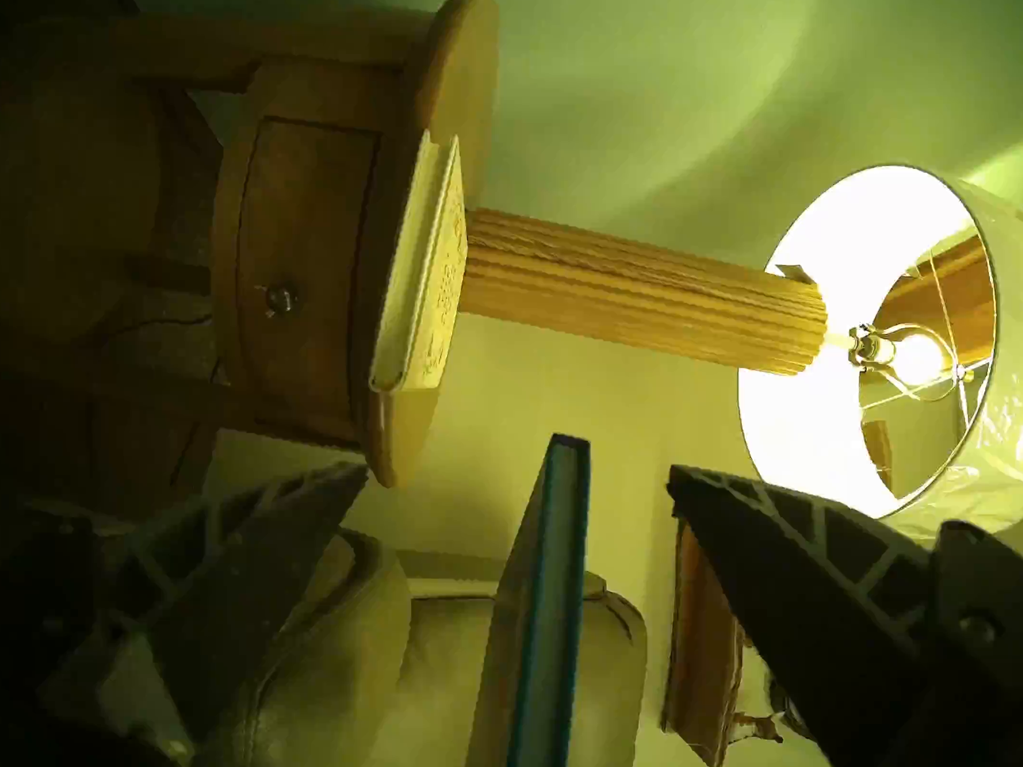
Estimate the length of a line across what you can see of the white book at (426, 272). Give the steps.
Real size ≈ 12.9 cm
Edges: (403, 390), (454, 138)
Size in the image = √((454 - 403)² + (390 - 138)²) = 257 px
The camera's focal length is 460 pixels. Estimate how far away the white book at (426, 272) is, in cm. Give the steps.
Depth = focal length × real size / size in the image = 460 × 12.9 / 257 = 23.1 cm
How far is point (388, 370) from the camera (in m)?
0.217
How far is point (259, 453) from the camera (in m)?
1.220
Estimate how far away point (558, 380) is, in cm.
136.1
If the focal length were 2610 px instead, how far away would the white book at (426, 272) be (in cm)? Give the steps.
Depth = focal length × real size / size in the image = 2610 × 12.9 / 257 = 131.0 cm
